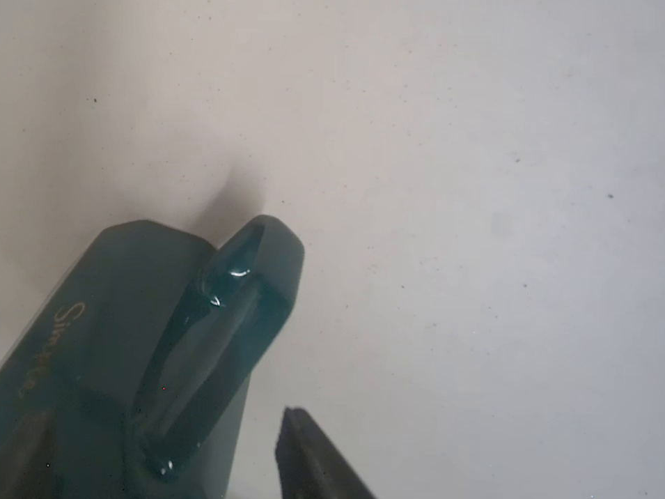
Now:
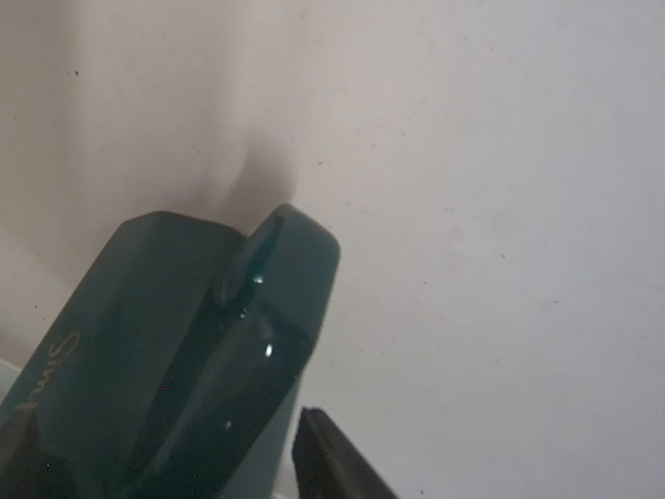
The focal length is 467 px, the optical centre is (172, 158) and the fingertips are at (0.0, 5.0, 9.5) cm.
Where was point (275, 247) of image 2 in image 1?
[260, 240]
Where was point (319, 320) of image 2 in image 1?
[293, 299]
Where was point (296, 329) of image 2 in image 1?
[280, 298]
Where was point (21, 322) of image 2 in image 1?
out of view
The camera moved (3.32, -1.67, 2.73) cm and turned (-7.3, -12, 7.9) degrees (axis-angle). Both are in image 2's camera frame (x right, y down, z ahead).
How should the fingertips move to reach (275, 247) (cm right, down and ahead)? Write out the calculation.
Match in image 1: (260, 240)
Lens distortion: small
Without the rotation = (260, 240) rotated by (7.3, 12, -7.9) degrees = (372, 163)
Disparity in x = 372 - 275 = 97 px
Pixels from centre = 372 - 172 = 200 px
Depth = (focal length × move right - pixels from centre × move ahead) / disparity = (467 × 3.32 - 200 × 2.73) / 97 = (1550.44 - 546) / 97 = 1004.44 / 97 = 10.4 cm
Right of the camera ≈ 2.3 cm
Down from the camera ≈ 1.8 cm
Offset = (right, down, depth) - fingertips = (2.3, 1.8, 10.4) - (0.0, 5.0, 9.5) = (2.3, -3.2, 0.9) cm
Between the fingers? no
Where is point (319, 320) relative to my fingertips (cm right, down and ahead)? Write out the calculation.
Match in image 1: (293, 299)
Lens distortion: small
Without the rotation = (293, 299) rotated by (7.3, 12, -7.9) degrees = (415, 219)
Disparity in y = 219 - 320 = -101 px
Pixels from centre = 219 - 158 = 61 px
Depth = (focal length × move down - pixels from centre × move ahead) / disparity = (467 × (-1.67) - 61 × 2.73) / (-101) = (-779.89 - 166.53) / (-101) = -946.42 / (-101) = 9.4 cm
Right of the camera ≈ 3.0 cm
Down from the camera ≈ 3.0 cm
Offset = (right, down, depth) - fingertips = (3.0, 3.0, 9.4) - (0.0, 5.0, 9.5) = (3.0, -2.0, -0.1) cm
Between the fingers? no
